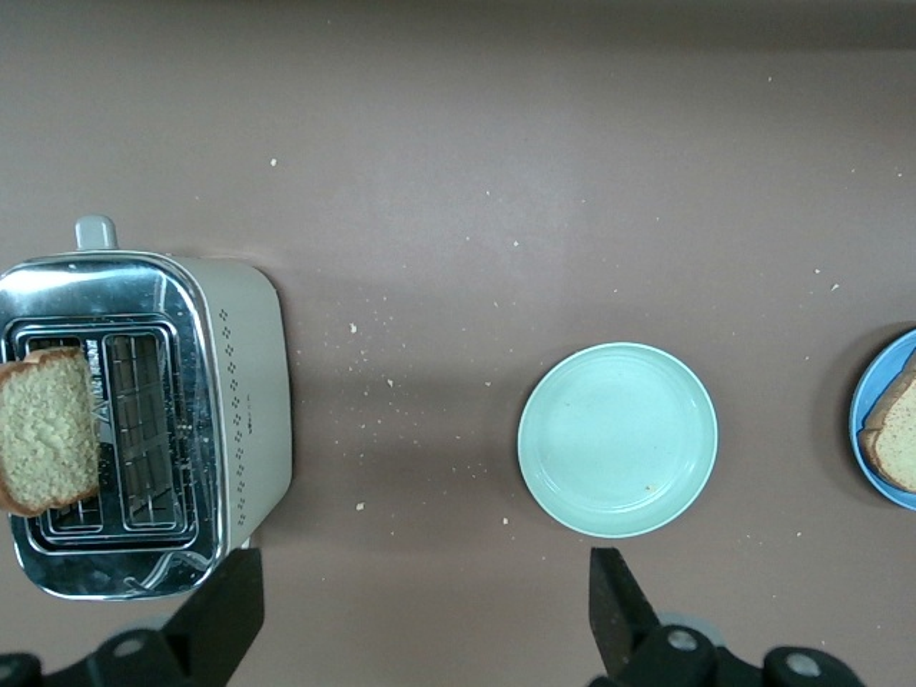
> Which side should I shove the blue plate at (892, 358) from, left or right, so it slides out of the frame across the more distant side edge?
right
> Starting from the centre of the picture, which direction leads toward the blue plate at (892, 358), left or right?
right
